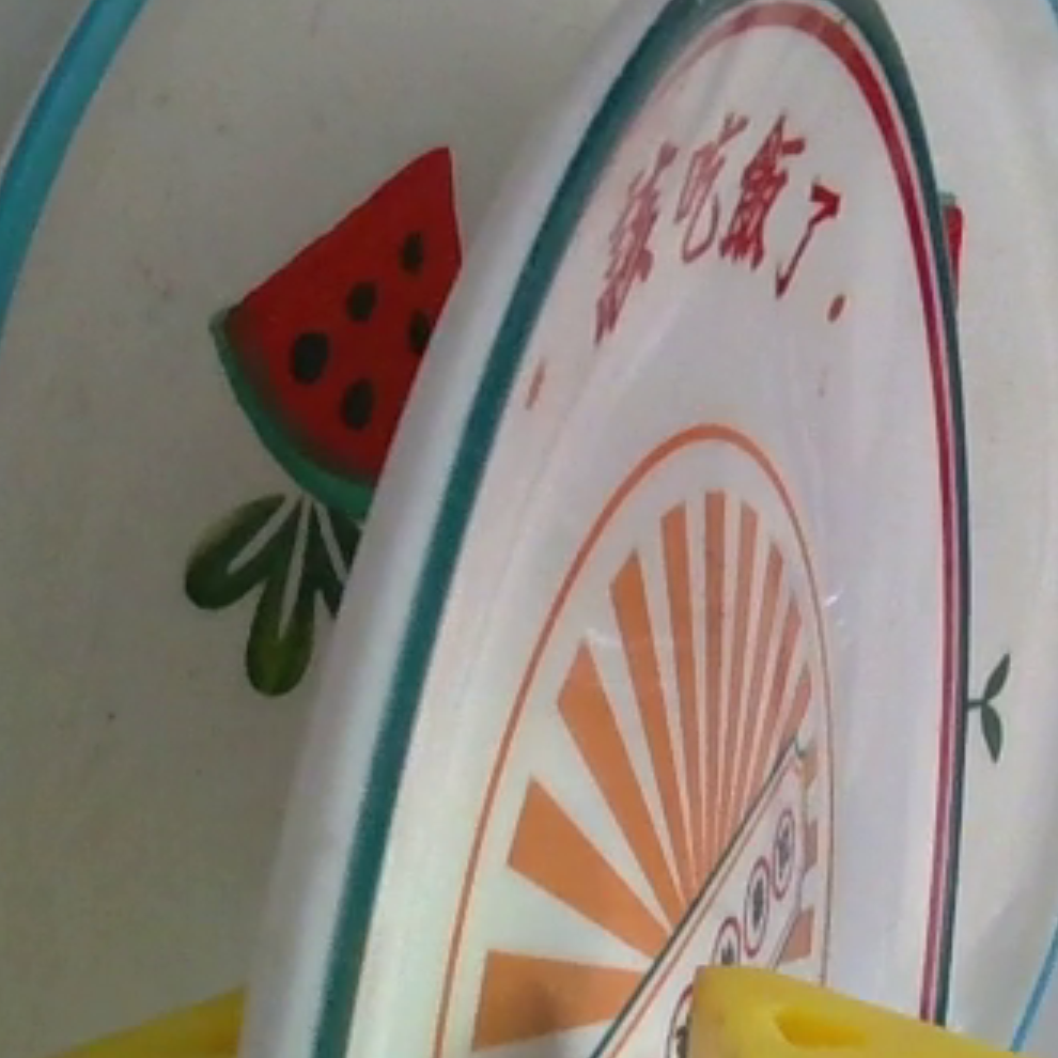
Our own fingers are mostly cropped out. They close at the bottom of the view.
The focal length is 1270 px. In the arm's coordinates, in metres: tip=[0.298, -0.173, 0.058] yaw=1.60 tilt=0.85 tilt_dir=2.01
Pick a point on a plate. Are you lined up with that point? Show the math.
Plate: pixel (133, 524)
Spot straight below the gripper: (225, 891)
Error right in the picture ≈ -0.008 m
Error up in the picture ≈ 0.036 m
Picture right, in the arm's axes = (cos(yaw), sin(yaw)) = (cos(1.60), sin(1.60)) = (-0.029, 1.000)
Picture up, in the arm's axes = (-sin(yaw), cos(yaw)) = (-1.000, -0.029)
Move = error right * picture right + error up * picture up = -0.008 * (-0.029, 1.000) + 0.036 * (-1.000, -0.029) = (-0.036, -0.009) m
Target = tip + move = (0.298, -0.173) + (-0.036, -0.009) = (0.262, -0.182) m
Distance to move = sqrt((-0.036)^2 + (-0.009)^2) = 0.037 m
Lined up (within 0.02 m)? 0.037 >= 0.02, so no
